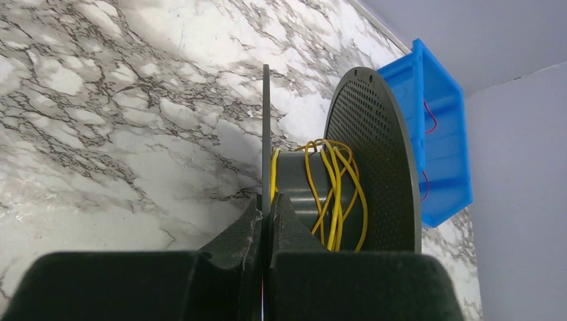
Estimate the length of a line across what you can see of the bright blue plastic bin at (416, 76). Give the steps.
Physical size ≈ 24.0 cm
Opposite edges: (411, 52), (458, 211)
Size in the image = sqrt((458 - 411)^2 + (211 - 52)^2) = 166 px
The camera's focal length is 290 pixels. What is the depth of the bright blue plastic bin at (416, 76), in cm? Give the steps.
Depth = focal length * physical size / size in the image = 290 * 24.0 / 166 = 41.9 cm
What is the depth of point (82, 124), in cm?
22.7
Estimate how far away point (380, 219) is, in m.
0.150
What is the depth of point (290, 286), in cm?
3.1
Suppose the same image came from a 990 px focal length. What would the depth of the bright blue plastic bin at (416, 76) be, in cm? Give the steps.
Depth = focal length * physical size / size in the image = 990 * 24.0 / 166 = 143.1 cm
